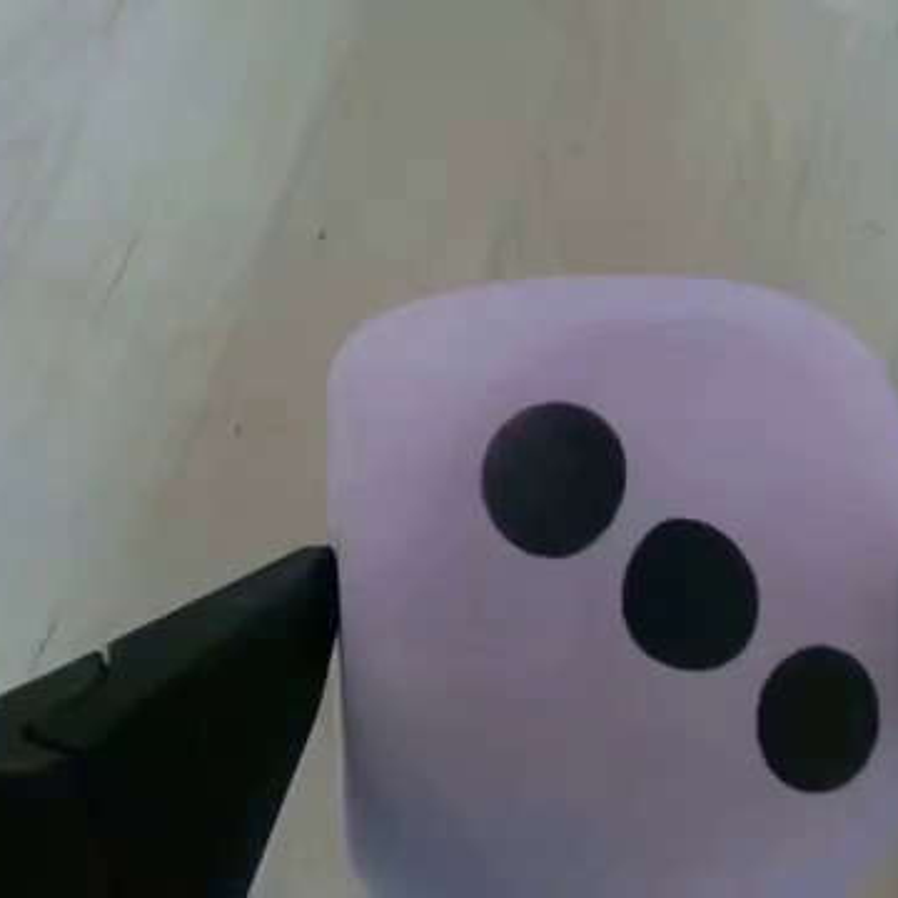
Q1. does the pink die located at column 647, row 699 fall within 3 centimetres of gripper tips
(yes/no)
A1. Yes

